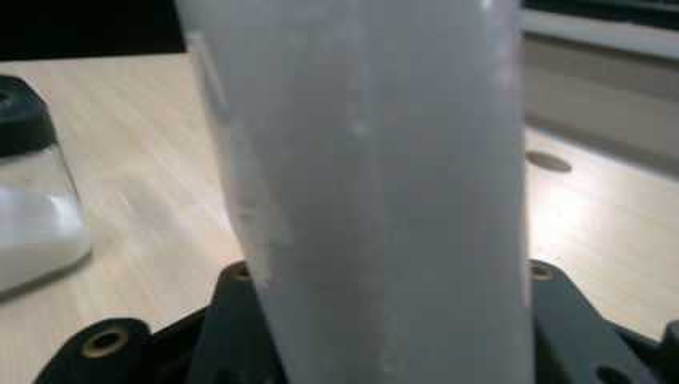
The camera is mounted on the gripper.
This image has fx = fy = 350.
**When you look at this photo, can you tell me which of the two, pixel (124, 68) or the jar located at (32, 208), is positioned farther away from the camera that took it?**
Pixel (124, 68) lies farther out.

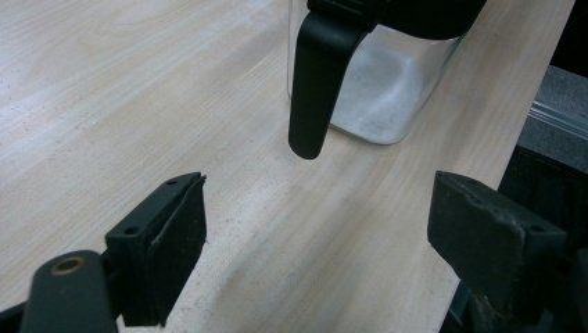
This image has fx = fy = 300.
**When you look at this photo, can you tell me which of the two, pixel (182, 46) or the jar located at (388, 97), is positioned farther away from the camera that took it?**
Pixel (182, 46) lies farther out.

